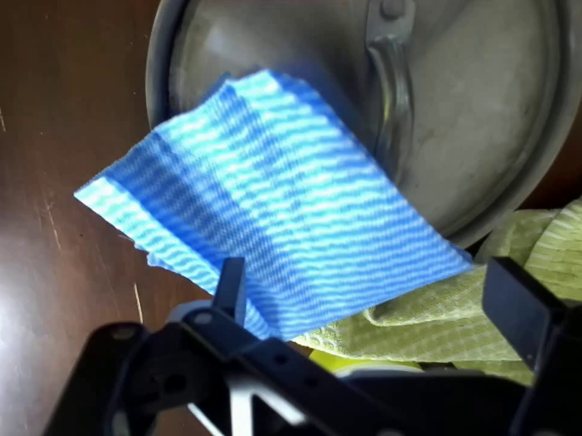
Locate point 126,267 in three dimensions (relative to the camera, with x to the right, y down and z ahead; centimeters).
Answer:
(-12.8, 3.8, 34.3)

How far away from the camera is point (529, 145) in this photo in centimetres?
22.1

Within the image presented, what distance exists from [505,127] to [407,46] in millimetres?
68

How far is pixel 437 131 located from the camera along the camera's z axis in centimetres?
20.3

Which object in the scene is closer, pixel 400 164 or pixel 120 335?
pixel 120 335

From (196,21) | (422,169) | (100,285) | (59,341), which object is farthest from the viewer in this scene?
(59,341)

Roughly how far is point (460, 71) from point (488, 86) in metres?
0.017

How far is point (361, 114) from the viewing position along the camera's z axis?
0.193 metres

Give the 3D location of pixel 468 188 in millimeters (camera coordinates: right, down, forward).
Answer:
(90, -15, 227)

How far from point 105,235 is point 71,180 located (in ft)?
0.156

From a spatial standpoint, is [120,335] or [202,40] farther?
[202,40]

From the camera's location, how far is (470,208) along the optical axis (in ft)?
0.772

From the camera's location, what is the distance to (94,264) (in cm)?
34.0

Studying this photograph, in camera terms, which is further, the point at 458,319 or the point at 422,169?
the point at 458,319

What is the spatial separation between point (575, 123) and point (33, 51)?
34.9cm

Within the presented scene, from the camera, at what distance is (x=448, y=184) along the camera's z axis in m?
0.223

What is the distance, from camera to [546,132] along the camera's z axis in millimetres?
215

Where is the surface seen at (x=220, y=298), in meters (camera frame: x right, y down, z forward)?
(-0.020, 0.023, 0.126)

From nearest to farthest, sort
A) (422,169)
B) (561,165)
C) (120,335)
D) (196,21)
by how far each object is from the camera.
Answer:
1. (120,335)
2. (196,21)
3. (422,169)
4. (561,165)

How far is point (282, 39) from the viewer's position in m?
0.187

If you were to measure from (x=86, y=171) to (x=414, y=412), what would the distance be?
10.94 inches

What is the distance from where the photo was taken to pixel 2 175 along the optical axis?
297 millimetres
